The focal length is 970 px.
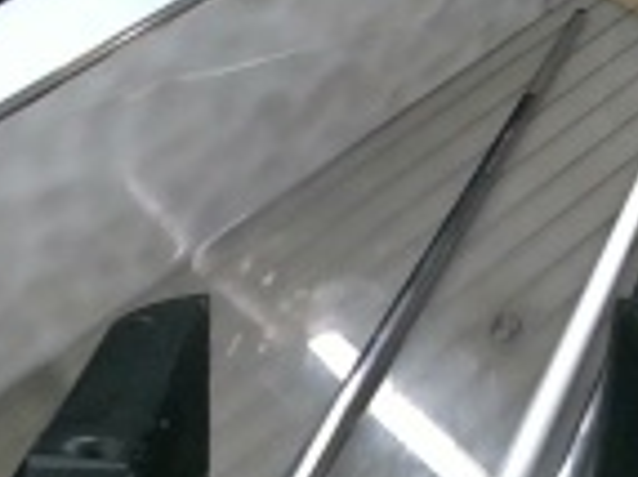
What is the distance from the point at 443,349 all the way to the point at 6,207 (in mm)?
108

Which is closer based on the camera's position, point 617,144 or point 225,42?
point 225,42

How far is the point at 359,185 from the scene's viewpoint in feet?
0.894

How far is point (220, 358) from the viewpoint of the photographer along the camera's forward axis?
245mm

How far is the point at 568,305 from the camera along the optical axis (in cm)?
24.3

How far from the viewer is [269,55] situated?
242mm

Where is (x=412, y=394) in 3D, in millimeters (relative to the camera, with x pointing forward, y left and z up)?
(232, -23, -38)

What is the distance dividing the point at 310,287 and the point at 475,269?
0.141ft

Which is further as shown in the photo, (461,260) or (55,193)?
(461,260)

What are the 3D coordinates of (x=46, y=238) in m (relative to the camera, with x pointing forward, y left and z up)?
(0.228, 0.064, 0.000)

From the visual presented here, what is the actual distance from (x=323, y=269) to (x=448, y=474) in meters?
0.066

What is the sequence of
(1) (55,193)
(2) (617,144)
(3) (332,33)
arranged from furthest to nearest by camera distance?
(2) (617,144) → (3) (332,33) → (1) (55,193)

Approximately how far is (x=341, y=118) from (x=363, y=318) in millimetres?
59

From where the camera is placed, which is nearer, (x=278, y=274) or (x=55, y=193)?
(x=55, y=193)

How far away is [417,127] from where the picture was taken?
0.283 metres

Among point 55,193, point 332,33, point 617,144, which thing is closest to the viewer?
point 55,193

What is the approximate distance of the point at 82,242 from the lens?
23.6cm

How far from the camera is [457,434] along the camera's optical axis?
224mm

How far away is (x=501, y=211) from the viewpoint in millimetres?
262

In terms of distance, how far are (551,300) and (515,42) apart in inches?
3.71

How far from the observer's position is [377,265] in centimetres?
25.6

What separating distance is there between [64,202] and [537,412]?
4.74 inches

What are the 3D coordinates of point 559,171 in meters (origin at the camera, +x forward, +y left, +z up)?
(0.269, -0.066, 0.018)
